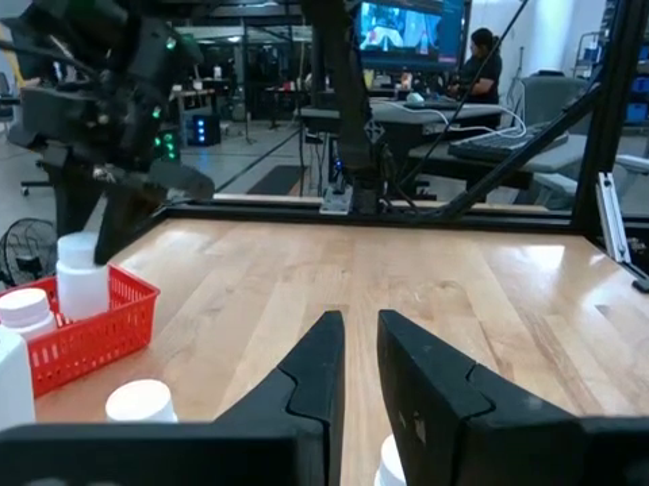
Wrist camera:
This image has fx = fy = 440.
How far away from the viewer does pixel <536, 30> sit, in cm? 380.7 centimeters
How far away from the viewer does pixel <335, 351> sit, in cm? 8.1 centimeters
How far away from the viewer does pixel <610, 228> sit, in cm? 65.9 centimeters
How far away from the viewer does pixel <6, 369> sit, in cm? 19.8 centimeters
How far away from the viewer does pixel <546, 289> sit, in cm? 55.1 centimeters
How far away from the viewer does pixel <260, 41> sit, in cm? 430.3 centimeters
